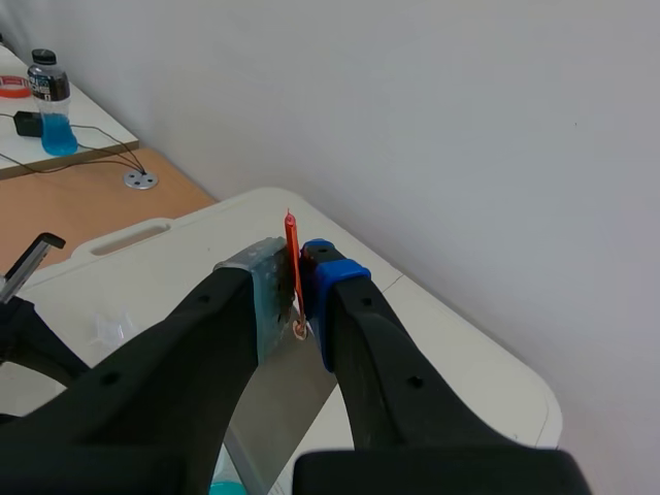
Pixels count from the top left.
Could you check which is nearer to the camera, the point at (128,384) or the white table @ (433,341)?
The point at (128,384).
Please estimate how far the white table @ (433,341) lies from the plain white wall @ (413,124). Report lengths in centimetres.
Around 31.4 centimeters.
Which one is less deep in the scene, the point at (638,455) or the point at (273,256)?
The point at (273,256).
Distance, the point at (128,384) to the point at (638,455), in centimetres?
Around 76.1 centimeters.
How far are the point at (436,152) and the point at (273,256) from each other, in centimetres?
Around 52.2 centimeters.
